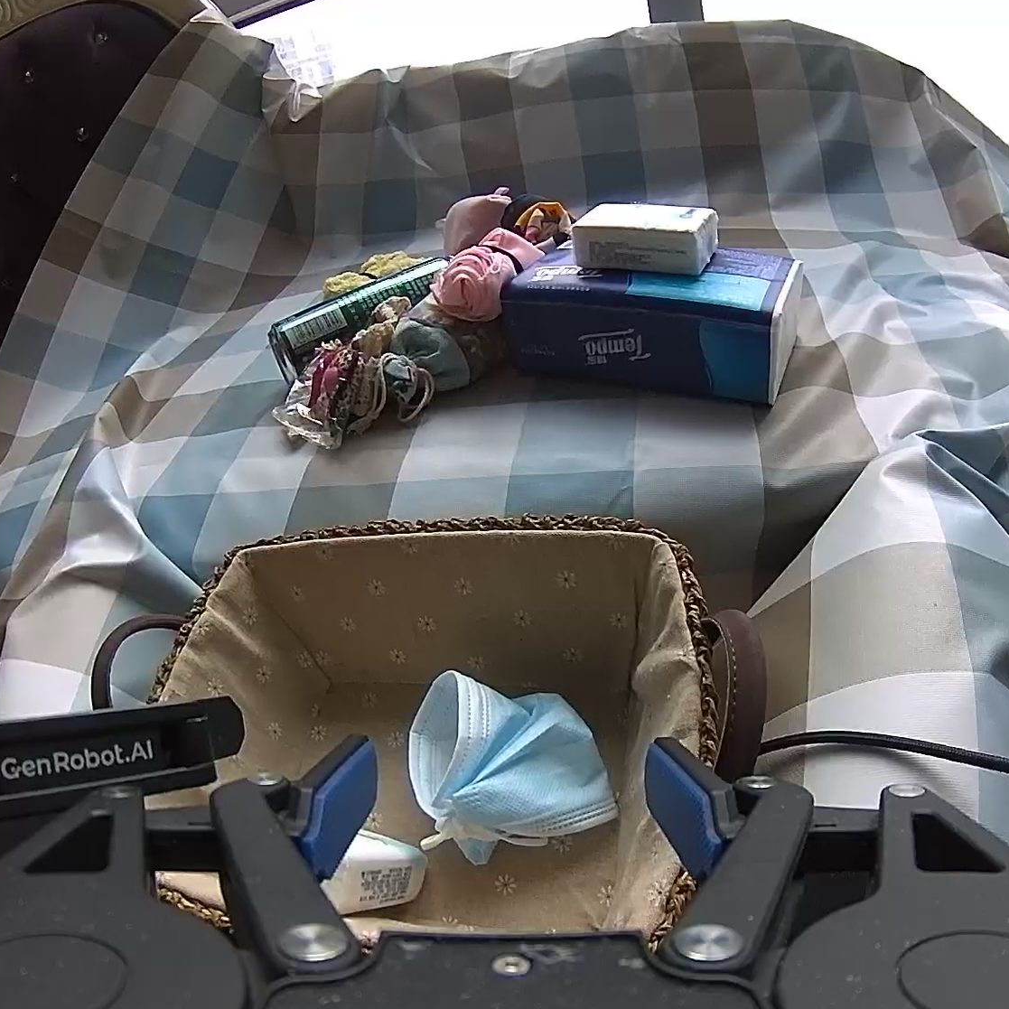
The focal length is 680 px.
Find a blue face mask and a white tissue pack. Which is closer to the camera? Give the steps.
Blue face mask: at (495, 766), depth ~ 27.0 cm
White tissue pack: at (630, 237), depth ~ 33.2 cm
Depths: 27.0 < 33.2
Closer: blue face mask
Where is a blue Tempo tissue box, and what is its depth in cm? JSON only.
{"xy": [715, 334], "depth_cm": 32.6}
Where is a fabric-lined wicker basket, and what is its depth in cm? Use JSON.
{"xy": [329, 631], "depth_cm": 35.8}
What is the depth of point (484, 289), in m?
0.362
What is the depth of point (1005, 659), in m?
0.206
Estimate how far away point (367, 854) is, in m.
0.260
